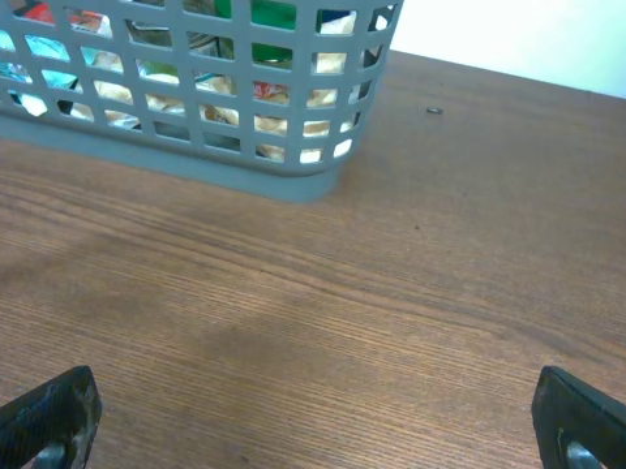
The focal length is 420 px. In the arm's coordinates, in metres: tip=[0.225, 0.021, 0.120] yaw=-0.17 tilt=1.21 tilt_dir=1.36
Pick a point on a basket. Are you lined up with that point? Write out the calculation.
Basket: at (221, 95)
Going straight down, the gripper lands: below the picture
Gap right in the picture ≈ -0.061 m
Gap up in the picture ≈ 0.208 m
Picture right, in the arm's axes = (cos(yaw), sin(yaw)) = (cos(-0.17), sin(-0.17)) = (0.986, -0.169)
Picture up, in the arm's axes = (-sin(yaw), cos(yaw)) = (0.169, 0.986)
Move = gap right × picture right + gap up × picture up = -0.061 × (0.986, -0.169) + 0.208 × (0.169, 0.986) = (-0.025, 0.215) m
New position = tip + move = (0.225, 0.021) + (-0.025, 0.215) = (0.200, 0.236) m
Distance to move = √((-0.025)² + 0.215²) = 0.216 m
Lined up (within 0.02 m)? 0.216 ≥ 0.02, so no
